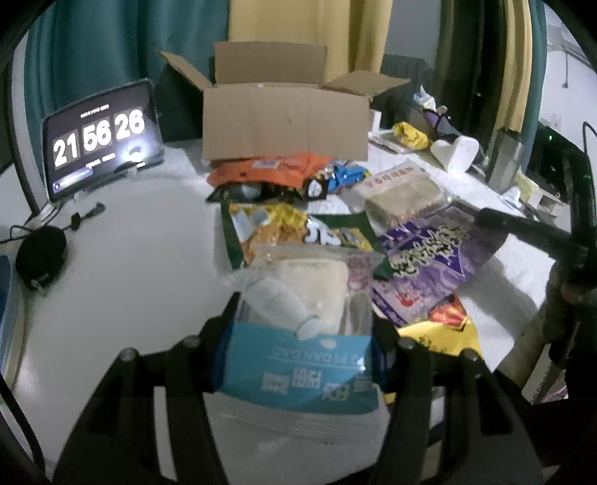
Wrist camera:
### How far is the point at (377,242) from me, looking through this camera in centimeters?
21.8 cm

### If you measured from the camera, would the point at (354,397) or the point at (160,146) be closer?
the point at (354,397)

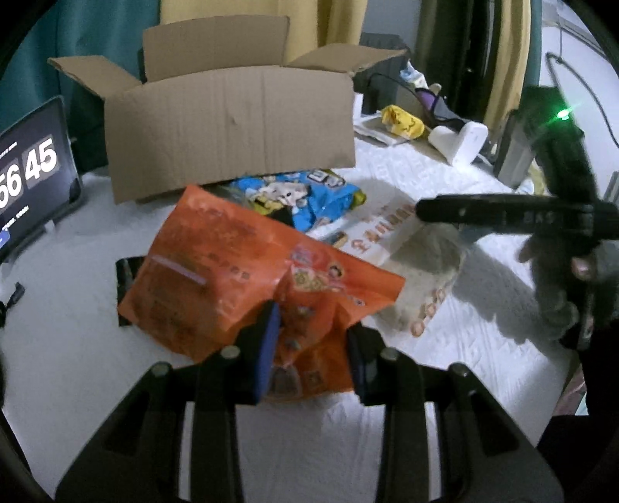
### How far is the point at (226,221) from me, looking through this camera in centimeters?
12.6 cm

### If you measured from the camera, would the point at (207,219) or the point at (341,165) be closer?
the point at (207,219)

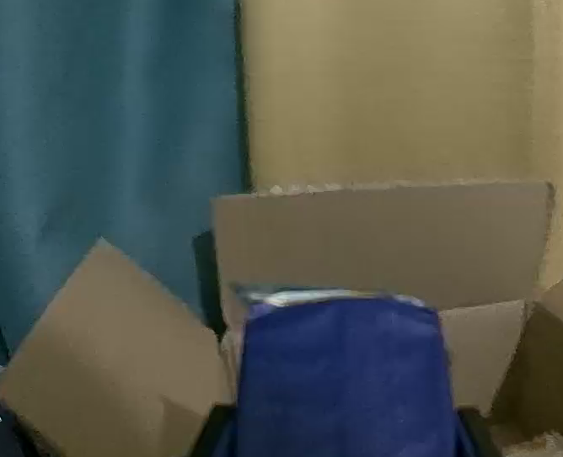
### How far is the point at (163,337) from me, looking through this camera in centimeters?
30.5 cm

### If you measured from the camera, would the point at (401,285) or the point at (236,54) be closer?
the point at (236,54)

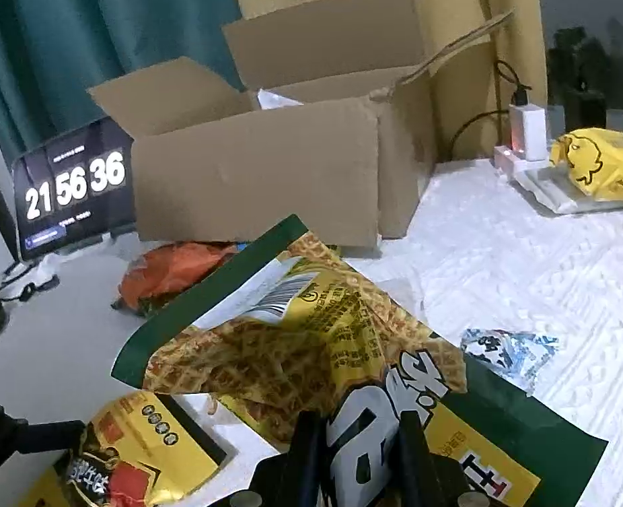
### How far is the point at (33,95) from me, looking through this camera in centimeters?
58.3 cm

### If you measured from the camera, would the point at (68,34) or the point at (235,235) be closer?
the point at (235,235)

